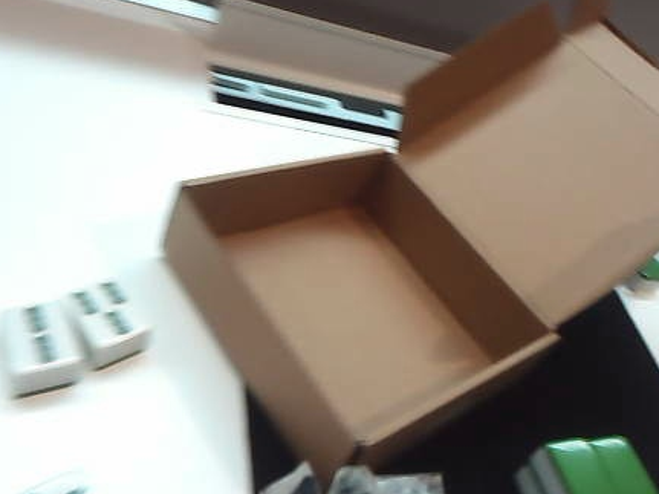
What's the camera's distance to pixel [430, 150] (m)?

0.545 metres

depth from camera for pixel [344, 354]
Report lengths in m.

0.468 metres

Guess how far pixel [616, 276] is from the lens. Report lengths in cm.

46.9 centimetres

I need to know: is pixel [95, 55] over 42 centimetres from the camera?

yes

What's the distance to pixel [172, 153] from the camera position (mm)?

558 millimetres

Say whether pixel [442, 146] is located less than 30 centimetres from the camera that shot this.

no

